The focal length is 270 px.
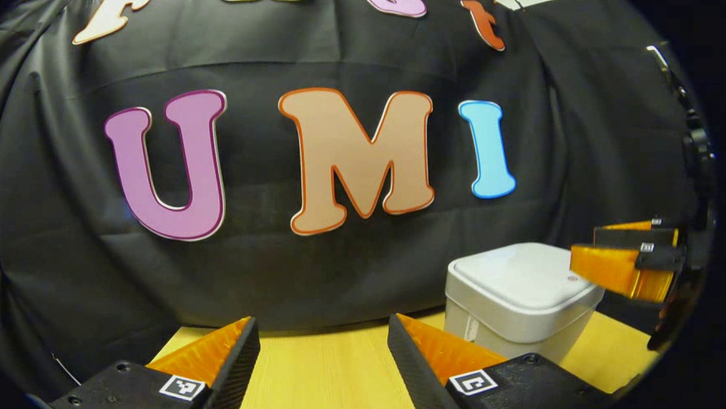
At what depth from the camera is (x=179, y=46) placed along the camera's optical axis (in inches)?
14.25

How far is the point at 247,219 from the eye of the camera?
1.499 ft

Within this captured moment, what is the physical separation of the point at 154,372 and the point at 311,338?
1.940 feet

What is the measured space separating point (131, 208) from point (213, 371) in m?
0.50

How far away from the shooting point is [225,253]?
0.46 m

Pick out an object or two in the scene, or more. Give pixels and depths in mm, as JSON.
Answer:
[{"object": "wooden desk", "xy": [321, 406], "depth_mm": 336}, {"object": "white desktop bin", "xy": [514, 303], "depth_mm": 225}]

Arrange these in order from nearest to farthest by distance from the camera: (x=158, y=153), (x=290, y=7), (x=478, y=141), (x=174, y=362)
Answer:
(x=174, y=362) < (x=158, y=153) < (x=290, y=7) < (x=478, y=141)

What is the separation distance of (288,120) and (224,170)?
0.16m

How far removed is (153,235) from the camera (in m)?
0.40

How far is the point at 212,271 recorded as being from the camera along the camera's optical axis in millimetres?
459

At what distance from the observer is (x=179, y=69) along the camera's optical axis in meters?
0.37

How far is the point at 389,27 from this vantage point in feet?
1.70

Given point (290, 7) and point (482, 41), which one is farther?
point (482, 41)

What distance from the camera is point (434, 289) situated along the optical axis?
24.19 inches

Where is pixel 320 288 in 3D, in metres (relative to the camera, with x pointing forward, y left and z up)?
(0.534, 0.086, -0.204)

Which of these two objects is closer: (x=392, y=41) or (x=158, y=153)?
(x=158, y=153)

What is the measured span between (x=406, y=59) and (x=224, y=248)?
0.62 m

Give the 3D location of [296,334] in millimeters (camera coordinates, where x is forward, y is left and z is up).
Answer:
(574, 152, -369)
